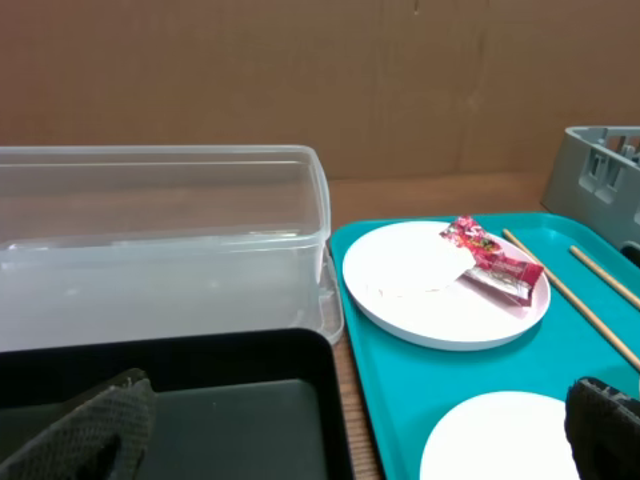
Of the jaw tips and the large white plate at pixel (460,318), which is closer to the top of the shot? the large white plate at pixel (460,318)
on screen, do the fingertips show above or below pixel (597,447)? above
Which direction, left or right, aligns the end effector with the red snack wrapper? right
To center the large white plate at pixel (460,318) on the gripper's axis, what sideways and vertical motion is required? right 8.4 cm / down 14.9 cm
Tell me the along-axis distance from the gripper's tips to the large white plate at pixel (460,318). 23.2 cm
